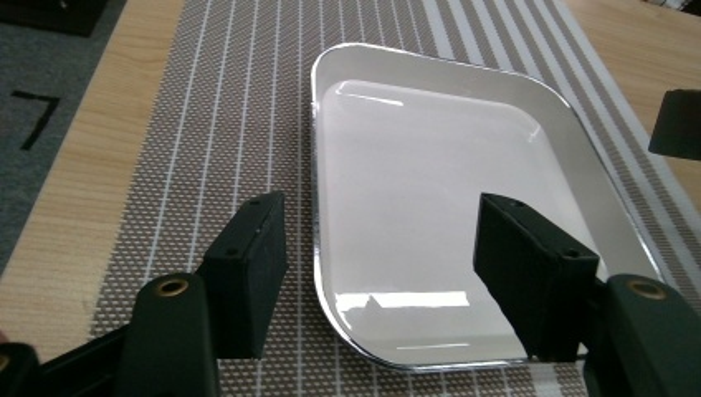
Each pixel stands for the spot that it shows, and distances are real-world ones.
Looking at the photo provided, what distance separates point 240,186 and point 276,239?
0.07 m

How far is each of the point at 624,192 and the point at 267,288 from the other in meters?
0.22

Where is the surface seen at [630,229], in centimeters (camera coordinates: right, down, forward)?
(12.9, 1.4, 16.4)

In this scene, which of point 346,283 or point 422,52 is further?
point 422,52

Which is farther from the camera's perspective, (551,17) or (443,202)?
(551,17)

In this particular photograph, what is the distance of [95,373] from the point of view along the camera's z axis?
0.189 feet

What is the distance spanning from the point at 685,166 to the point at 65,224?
0.34 metres

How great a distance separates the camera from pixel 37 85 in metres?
0.86

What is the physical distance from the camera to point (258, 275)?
2.82 inches

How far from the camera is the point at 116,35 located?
169 mm

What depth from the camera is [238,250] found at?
0.220 feet

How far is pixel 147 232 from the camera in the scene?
0.13m

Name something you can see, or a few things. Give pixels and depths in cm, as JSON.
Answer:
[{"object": "tray", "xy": [447, 166], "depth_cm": 17.9}]

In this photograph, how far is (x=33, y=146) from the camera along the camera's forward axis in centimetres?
78.6

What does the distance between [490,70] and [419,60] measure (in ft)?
0.14

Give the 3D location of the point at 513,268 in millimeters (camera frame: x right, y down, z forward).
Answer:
(37, 16, 81)

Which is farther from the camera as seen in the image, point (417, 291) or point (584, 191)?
point (584, 191)

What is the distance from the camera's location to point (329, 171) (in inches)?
6.24
